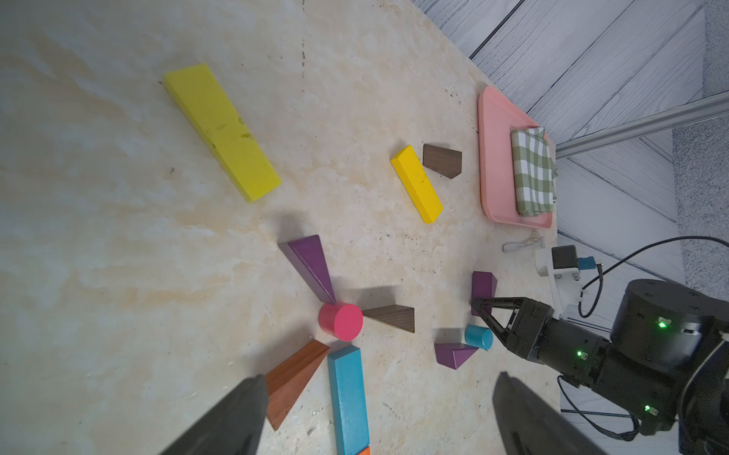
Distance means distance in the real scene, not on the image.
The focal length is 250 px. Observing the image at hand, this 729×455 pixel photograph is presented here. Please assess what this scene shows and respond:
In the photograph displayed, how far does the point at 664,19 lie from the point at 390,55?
18.05 inches

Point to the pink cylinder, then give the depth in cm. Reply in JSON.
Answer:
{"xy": [342, 320], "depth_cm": 21.8}

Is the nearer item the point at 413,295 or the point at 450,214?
the point at 413,295

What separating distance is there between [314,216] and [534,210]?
0.487 meters

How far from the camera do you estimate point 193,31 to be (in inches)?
7.28

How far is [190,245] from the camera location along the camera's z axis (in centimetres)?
17.8

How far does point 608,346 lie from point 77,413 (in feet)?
1.371

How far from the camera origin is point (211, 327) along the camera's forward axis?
0.183 meters

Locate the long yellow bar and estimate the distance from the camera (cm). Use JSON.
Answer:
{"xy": [223, 132], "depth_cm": 18.2}

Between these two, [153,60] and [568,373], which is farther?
[568,373]

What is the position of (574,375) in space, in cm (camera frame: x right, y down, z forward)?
(21.2, 13.2, 26.9)

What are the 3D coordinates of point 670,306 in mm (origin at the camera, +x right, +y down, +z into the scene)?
(239, 48, 205)

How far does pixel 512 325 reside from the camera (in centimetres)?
33.0

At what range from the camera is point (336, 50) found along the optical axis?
26.3cm

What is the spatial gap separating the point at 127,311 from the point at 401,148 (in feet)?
0.942

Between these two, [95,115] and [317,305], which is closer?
[95,115]

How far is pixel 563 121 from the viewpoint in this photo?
0.610 m

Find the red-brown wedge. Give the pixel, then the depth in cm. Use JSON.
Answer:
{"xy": [299, 373], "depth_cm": 19.4}

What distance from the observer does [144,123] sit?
166mm

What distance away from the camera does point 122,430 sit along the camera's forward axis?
0.153 meters
